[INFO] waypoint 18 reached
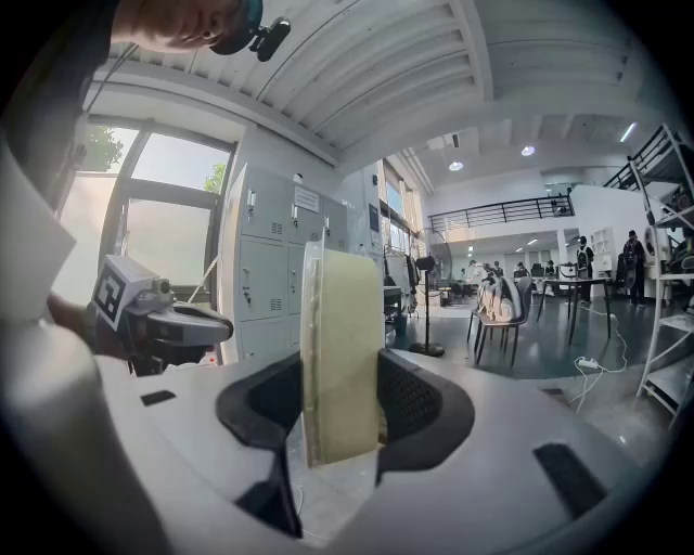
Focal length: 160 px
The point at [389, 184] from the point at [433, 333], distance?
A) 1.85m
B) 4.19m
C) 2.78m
B

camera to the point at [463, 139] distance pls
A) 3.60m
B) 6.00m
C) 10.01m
A

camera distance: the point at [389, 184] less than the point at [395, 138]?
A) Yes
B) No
B

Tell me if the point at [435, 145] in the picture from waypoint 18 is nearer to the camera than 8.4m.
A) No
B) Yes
B

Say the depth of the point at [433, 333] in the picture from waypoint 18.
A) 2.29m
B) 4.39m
A

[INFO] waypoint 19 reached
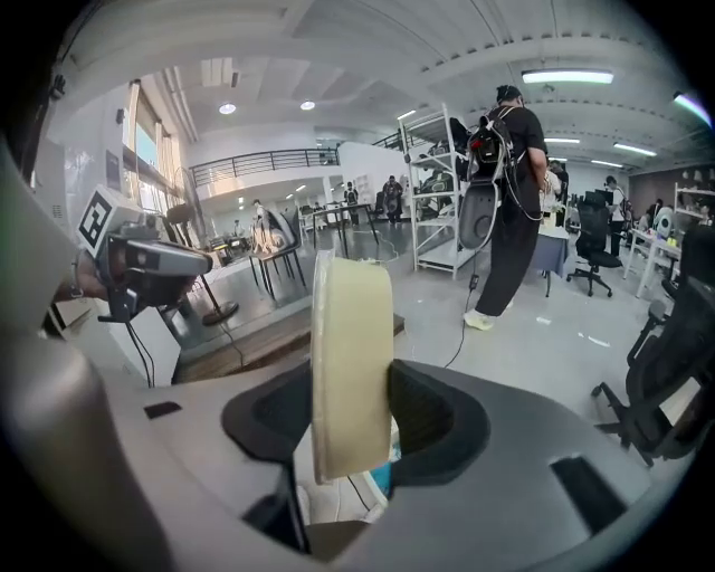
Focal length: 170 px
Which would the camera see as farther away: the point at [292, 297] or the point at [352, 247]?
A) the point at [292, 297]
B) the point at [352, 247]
B

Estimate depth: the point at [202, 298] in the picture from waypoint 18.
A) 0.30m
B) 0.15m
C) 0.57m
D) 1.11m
D

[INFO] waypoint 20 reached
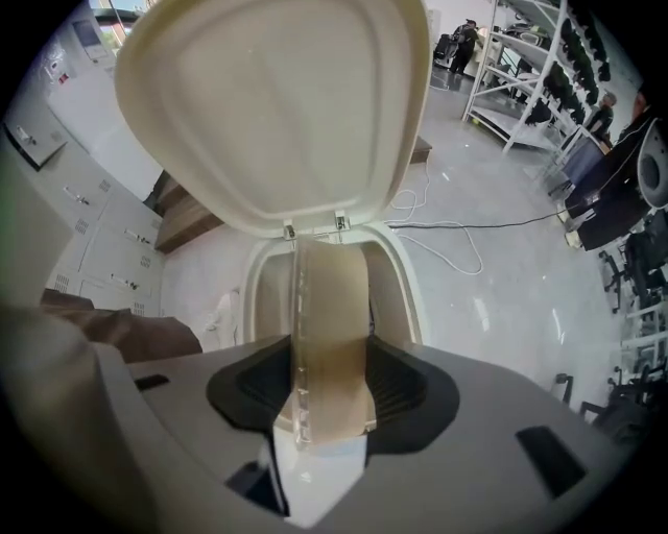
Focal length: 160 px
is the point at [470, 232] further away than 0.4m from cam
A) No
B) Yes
B

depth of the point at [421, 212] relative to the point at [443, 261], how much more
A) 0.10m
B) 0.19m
A

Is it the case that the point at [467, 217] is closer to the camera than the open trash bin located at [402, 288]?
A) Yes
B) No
B

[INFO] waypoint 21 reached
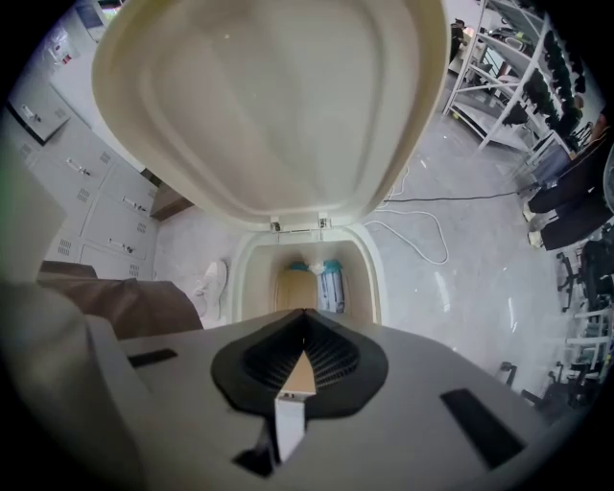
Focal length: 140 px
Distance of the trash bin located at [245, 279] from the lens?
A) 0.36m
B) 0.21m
B

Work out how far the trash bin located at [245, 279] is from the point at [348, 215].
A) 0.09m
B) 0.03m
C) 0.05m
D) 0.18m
D

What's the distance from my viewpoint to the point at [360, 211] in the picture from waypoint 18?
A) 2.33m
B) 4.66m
A

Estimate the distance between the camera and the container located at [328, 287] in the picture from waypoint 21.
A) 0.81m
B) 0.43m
B

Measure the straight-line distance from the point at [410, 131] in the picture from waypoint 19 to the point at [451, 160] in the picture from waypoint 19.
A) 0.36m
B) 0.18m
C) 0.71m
C

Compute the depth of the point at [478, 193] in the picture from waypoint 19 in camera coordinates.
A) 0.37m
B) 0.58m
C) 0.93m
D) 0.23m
C

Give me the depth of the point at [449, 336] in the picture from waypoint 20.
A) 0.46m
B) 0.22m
A

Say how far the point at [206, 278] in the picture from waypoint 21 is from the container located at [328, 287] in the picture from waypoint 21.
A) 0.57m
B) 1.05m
A

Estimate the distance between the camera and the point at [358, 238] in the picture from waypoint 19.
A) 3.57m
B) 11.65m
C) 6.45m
A

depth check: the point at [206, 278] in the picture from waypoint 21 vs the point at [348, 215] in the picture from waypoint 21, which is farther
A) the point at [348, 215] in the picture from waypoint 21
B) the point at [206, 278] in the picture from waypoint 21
B

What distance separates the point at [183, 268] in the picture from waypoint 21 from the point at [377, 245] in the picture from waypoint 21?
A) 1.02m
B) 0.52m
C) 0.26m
A

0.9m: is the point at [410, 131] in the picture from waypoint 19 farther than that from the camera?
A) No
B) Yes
B

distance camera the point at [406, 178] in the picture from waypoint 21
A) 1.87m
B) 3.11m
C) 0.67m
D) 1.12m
C

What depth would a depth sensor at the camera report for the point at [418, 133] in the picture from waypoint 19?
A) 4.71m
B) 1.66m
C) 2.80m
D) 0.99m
B

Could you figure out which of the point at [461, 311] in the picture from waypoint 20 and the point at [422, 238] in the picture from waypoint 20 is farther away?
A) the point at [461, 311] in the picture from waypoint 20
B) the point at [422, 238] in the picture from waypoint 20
B

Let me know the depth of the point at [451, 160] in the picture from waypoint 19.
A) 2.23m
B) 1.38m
B

